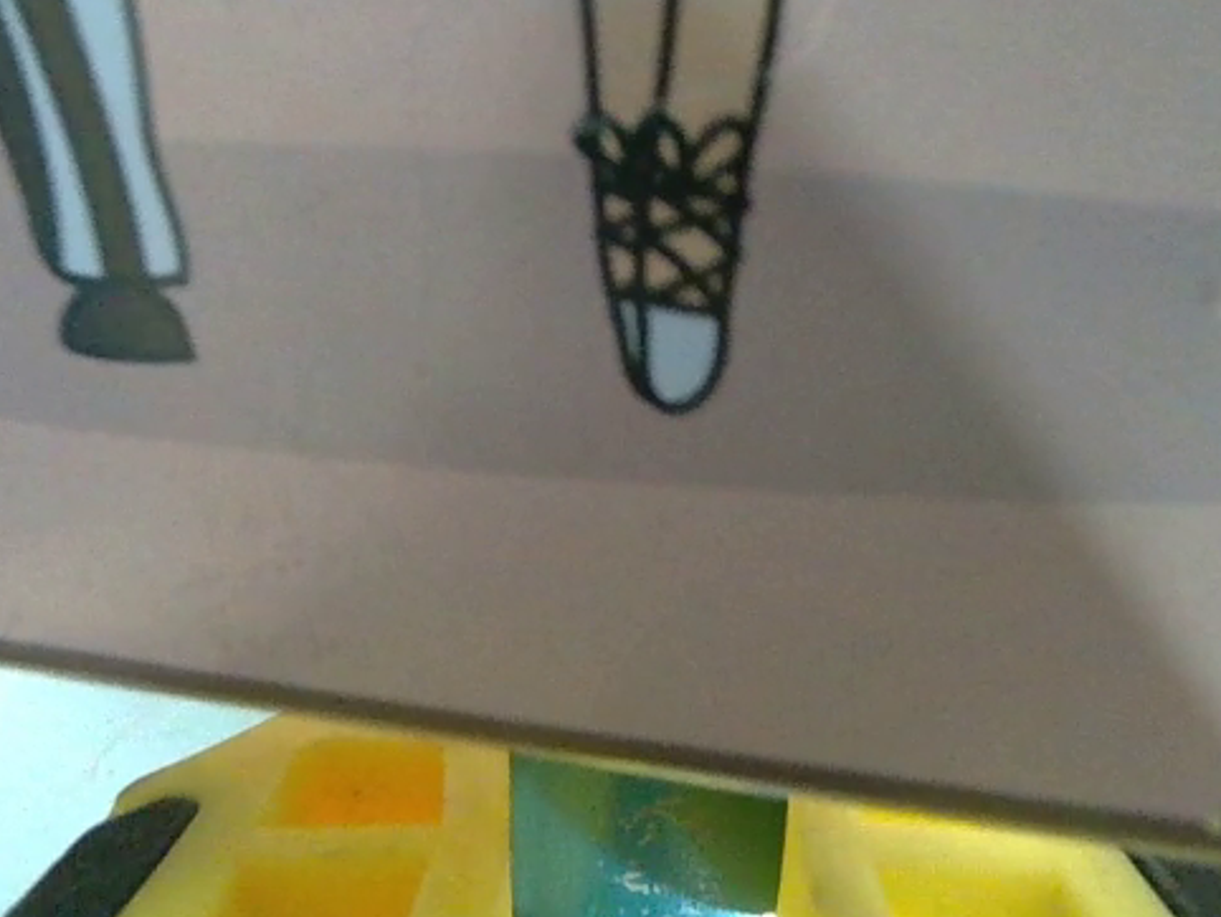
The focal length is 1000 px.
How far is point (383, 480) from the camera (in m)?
0.04
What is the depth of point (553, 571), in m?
0.04
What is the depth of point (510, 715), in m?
0.04
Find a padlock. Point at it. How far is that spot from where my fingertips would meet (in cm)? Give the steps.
Where the fingertips would meet: at (645, 692), depth ≈ 9.4 cm
Padlock: at (647, 847), depth ≈ 6.1 cm
Forward = object depth − fingertip depth = 6.1 − 9.4 = -3.3 cm
Right of the fingertips ≈ 0.0 cm
Down from the fingertips ≈ -0.2 cm
Straight-line distance = √(forward² + right² + down²) = √((-3.3)² + 0.0² + (-0.2)²) = 3.3 cm
